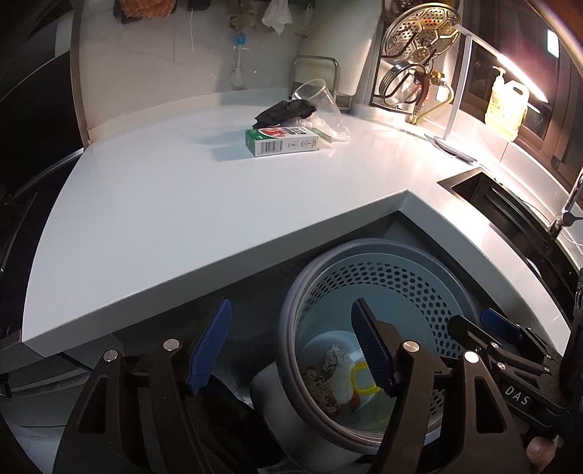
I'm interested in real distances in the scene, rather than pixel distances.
pixel <234, 155>–pixel <313, 144> distance:
11.7 cm
pixel <255, 140>–pixel <386, 170> distance:
19.6 cm
pixel <346, 85>–pixel <440, 308> distance:
55.4 cm
pixel <440, 308> or pixel <346, 85> farther away:
Pixel <346, 85>
camera depth of pixel <112, 191>:
21.5 cm
distance from camera to pixel <255, 140>:
26.8 cm
pixel <313, 144> distance to camera:
30.7 cm
pixel <386, 170> depth estimate:
30.6 cm
